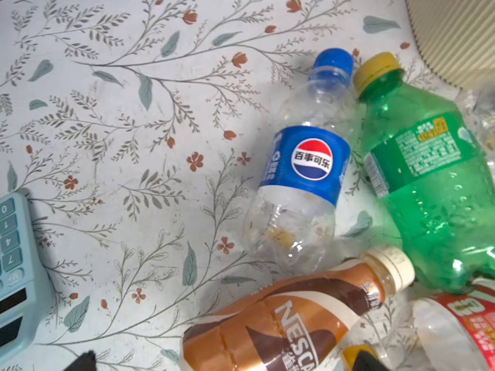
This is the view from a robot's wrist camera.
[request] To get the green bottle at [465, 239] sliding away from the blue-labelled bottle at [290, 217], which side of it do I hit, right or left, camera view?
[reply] left
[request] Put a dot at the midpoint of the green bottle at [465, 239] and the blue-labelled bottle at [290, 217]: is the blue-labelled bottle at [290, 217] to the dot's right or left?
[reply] left
